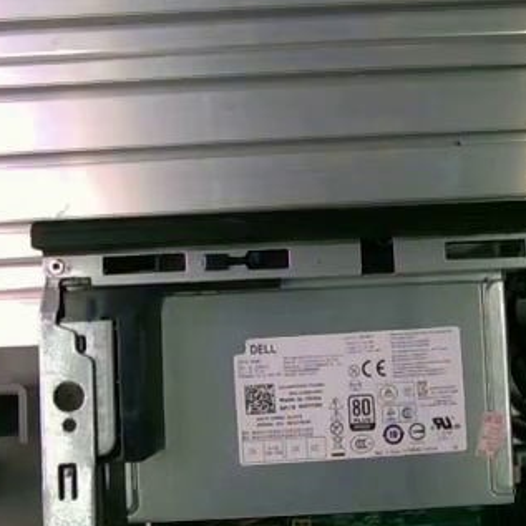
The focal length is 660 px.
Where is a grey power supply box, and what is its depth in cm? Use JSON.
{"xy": [342, 395], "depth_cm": 22.2}
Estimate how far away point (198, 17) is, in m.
0.386
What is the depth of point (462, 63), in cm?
38.9
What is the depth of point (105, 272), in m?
0.212
